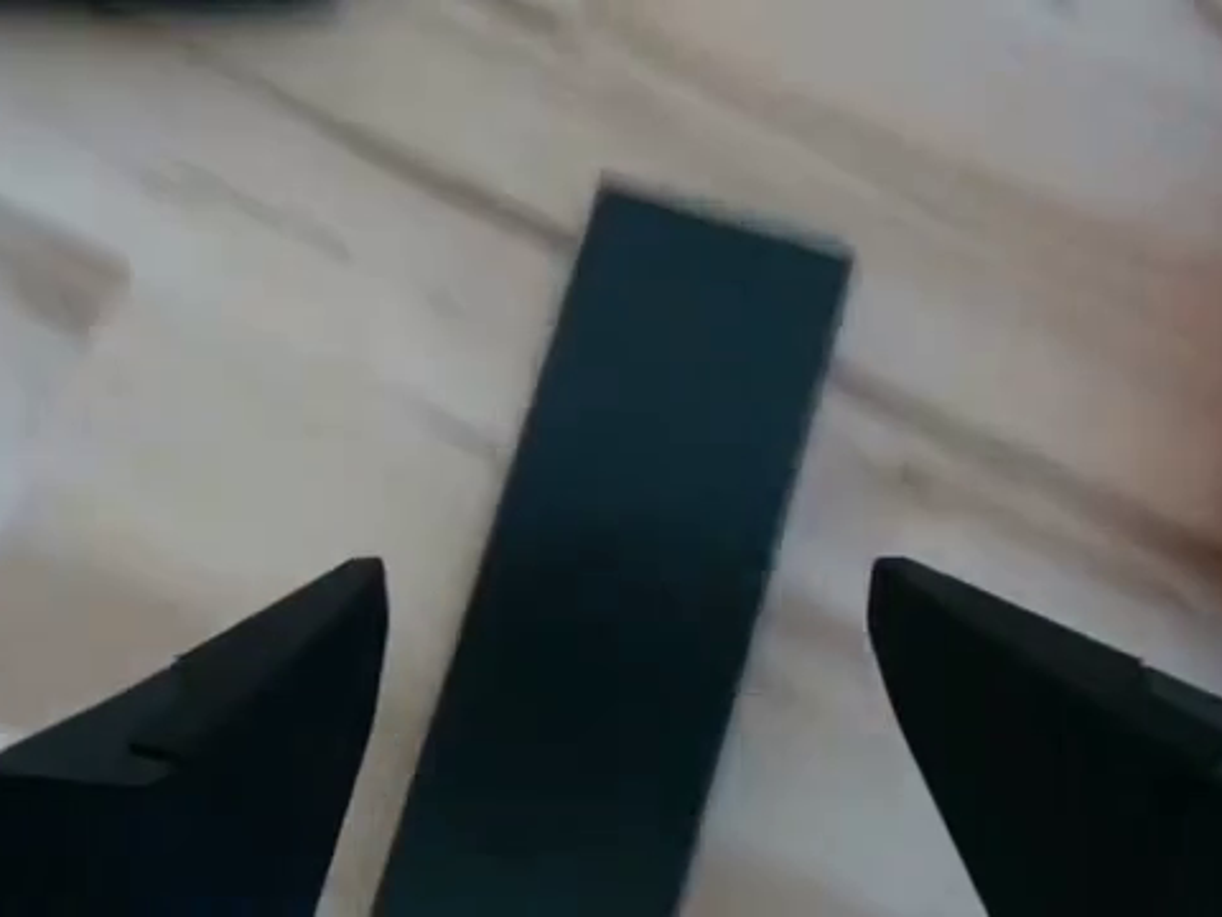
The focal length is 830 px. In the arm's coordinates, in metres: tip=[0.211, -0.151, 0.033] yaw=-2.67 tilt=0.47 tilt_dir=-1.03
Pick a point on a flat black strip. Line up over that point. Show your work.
Flat black strip: at (640, 561)
Where the gripper would land: (639, 585)
Gap right in the picture: about 0.000 m
Gap up in the picture: about 0.004 m
Picture right, in the arm's axes = (cos(yaw), sin(yaw)) = (cos(-2.67), sin(-2.67)) = (-0.891, -0.454)
Picture up, in the arm's axes = (-sin(yaw), cos(yaw)) = (0.454, -0.891)
Move = gap right * picture right + gap up * picture up = 0.000 * (-0.891, -0.454) + 0.004 * (0.454, -0.891) = (0.002, -0.004) m
New position = tip + move = (0.211, -0.151) + (0.002, -0.004) = (0.213, -0.155) m
Distance to move = sqrt(0.002^2 + (-0.004)^2) = 0.004 m
Already lined up (within 0.02 m)? 0.004 < 0.02, so yes
